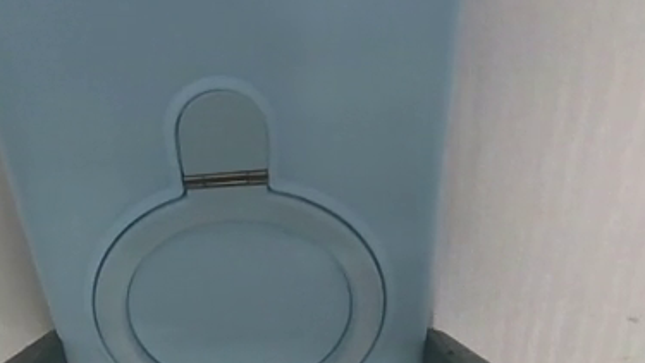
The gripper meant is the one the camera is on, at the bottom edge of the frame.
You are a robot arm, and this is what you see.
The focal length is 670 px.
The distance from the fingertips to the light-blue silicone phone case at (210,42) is 2.9 in.
